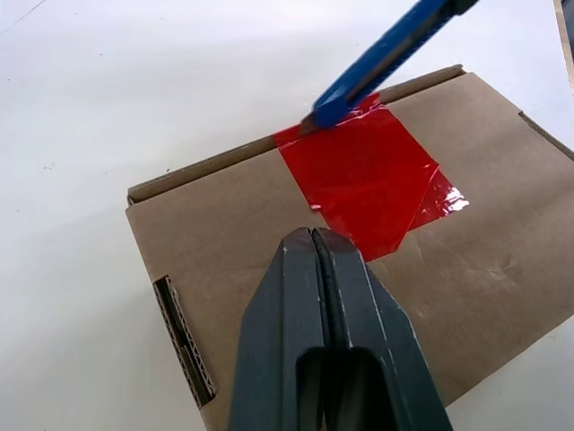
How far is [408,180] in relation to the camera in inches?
4.87

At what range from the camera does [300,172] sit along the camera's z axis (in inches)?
4.85

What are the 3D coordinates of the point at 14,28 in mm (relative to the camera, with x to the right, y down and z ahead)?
(-195, -135, 252)

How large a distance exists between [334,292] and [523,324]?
0.07 m

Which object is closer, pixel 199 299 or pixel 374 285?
pixel 374 285

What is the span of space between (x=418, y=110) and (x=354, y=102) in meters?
0.03

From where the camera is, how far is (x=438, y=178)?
0.409 feet

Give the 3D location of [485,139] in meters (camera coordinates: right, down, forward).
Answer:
(0.078, -0.030, 0.136)

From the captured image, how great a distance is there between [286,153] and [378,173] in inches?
1.33

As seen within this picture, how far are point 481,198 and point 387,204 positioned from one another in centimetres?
3.3

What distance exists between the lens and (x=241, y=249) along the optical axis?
4.14 inches

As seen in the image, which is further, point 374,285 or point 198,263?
point 198,263

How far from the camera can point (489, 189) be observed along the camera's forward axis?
0.12 m

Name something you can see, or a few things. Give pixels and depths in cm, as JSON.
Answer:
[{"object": "seemingly uncut red tape", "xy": [367, 184], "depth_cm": 12.2}]

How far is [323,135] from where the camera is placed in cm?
13.4

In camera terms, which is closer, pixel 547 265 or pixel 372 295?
pixel 372 295

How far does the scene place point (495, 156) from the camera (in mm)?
131

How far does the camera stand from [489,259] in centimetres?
10.8
